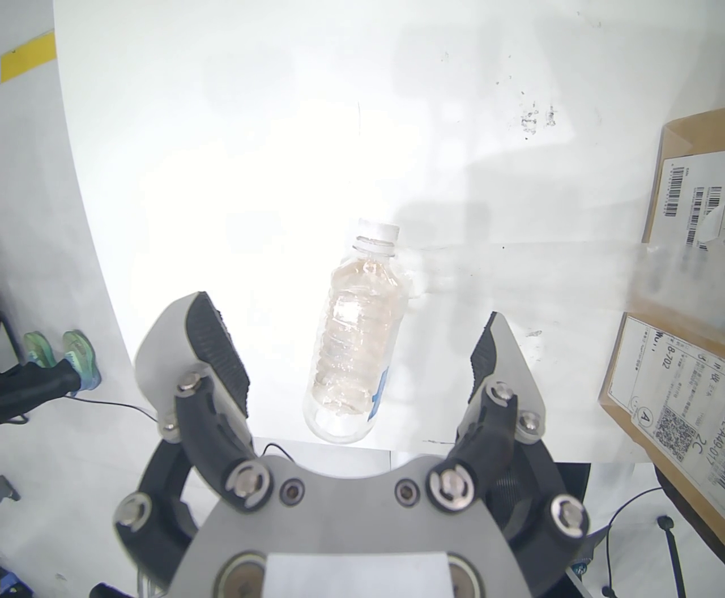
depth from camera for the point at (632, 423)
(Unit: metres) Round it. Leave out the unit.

0.18

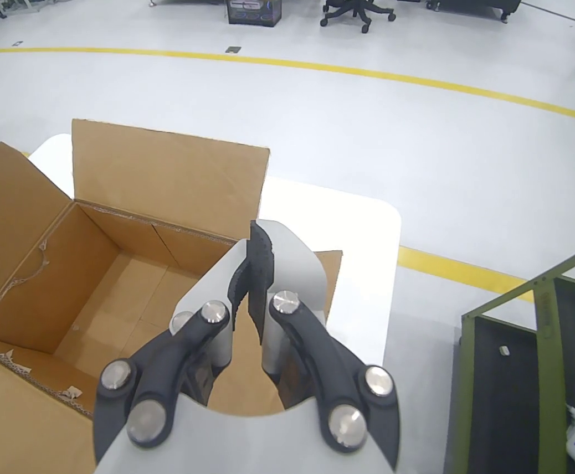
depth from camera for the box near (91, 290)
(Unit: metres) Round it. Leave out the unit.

0.41

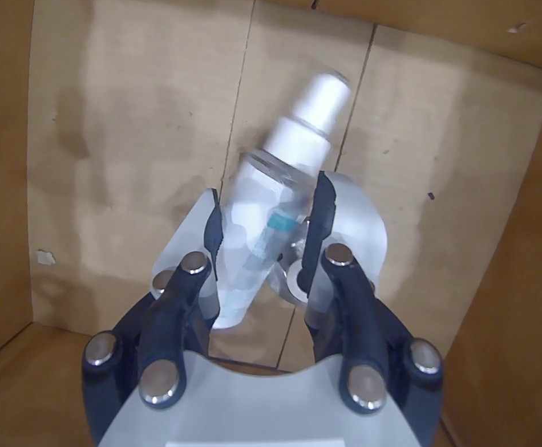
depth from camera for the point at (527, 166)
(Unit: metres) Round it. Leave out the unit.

0.15

